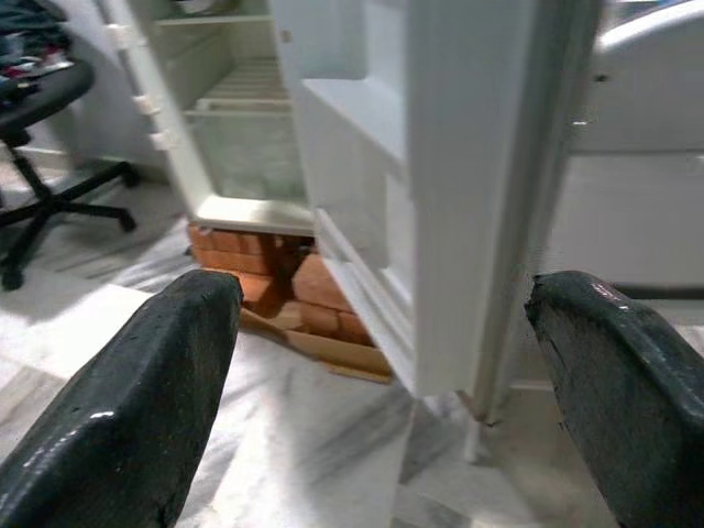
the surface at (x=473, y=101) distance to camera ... 11.9 in
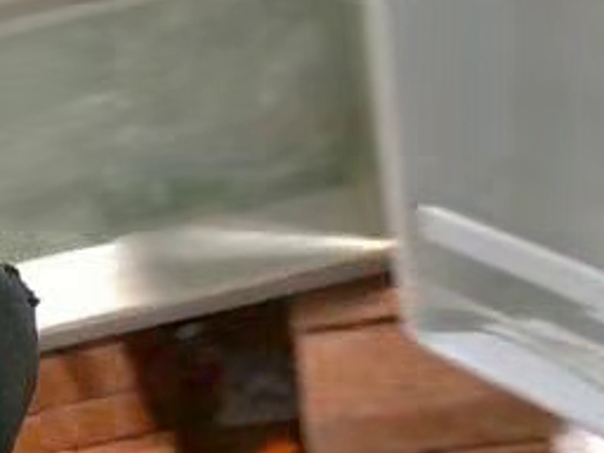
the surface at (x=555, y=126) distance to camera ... 21.0 in
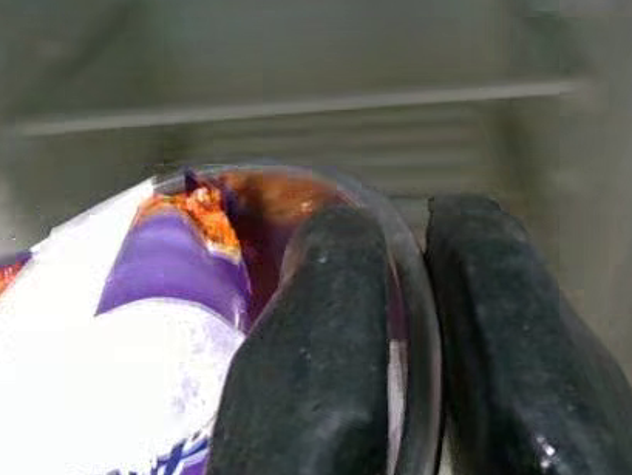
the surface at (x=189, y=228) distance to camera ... 5.1 in
